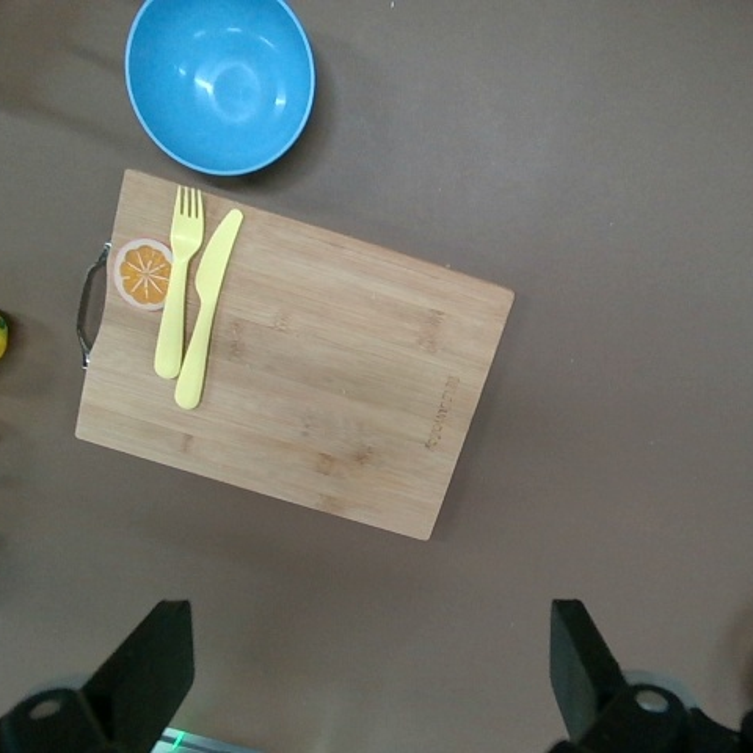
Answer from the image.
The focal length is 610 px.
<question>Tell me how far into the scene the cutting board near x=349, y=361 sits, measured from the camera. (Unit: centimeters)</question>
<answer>51.6 centimeters</answer>
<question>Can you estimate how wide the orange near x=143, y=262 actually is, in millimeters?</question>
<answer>46 millimeters</answer>
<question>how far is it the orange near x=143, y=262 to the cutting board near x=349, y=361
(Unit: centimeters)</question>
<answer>18.6 centimeters</answer>
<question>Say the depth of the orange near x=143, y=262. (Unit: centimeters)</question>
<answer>49.6 centimeters</answer>
